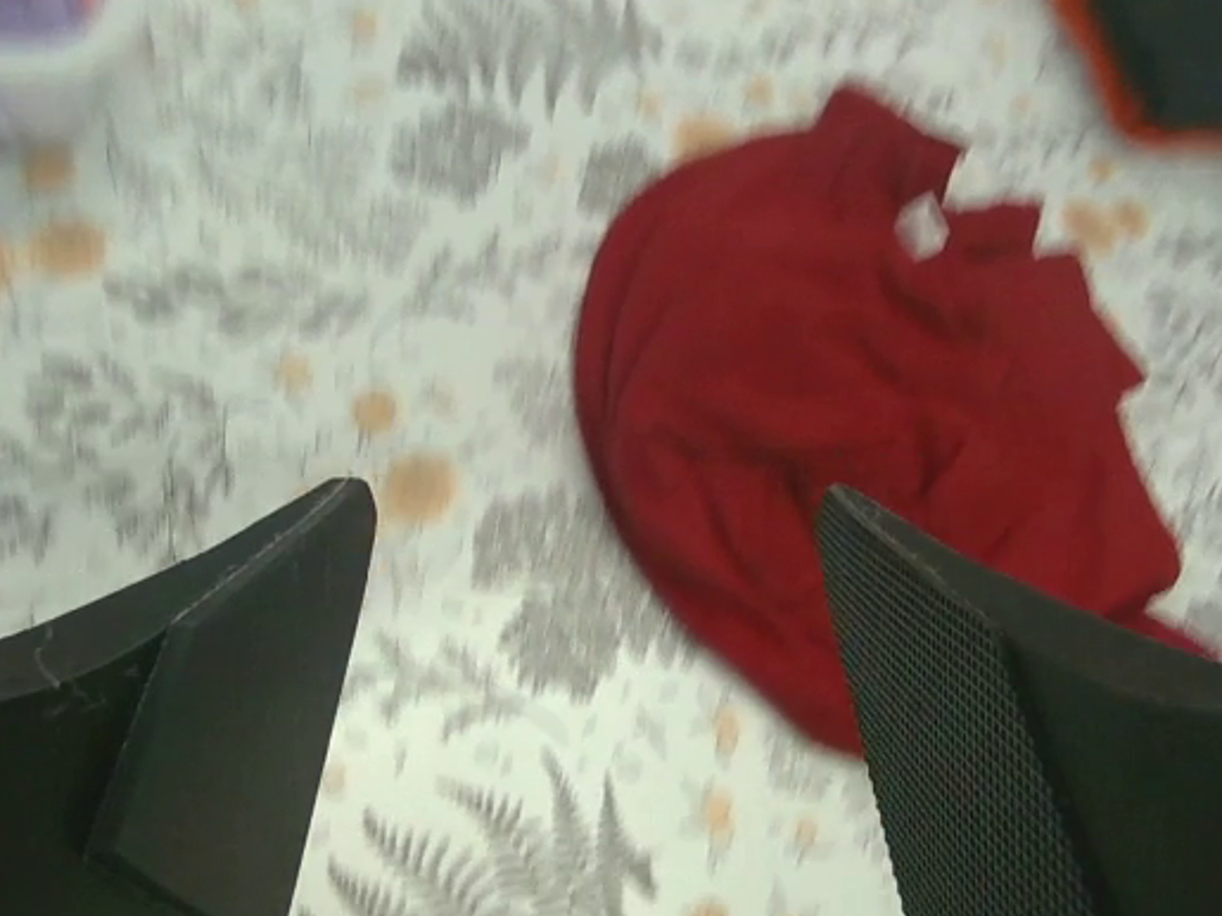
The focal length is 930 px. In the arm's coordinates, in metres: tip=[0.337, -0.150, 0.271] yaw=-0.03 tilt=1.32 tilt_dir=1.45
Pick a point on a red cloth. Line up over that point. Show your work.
Red cloth: at (769, 352)
Going straight down, the gripper lands at: (385, 683)
Offset right in the picture ≈ 0.147 m
Offset up in the picture ≈ 0.142 m
Picture right, in the arm's axes = (cos(yaw), sin(yaw)) = (cos(-0.03), sin(-0.03)) = (1.000, -0.030)
Picture up, in the arm's axes = (-sin(yaw), cos(yaw)) = (0.030, 1.000)
Move = offset right · picture right + offset up · picture up = 0.147 · (1.000, -0.030) + 0.142 · (0.030, 1.000) = (0.151, 0.138) m
Goal = tip + move = (0.337, -0.150) + (0.151, 0.138) = (0.488, -0.012) m
Distance to move = √(0.151² + 0.138²) = 0.205 m
Lined up before moving (within 0.02 m)? 0.205 ≥ 0.02, so no
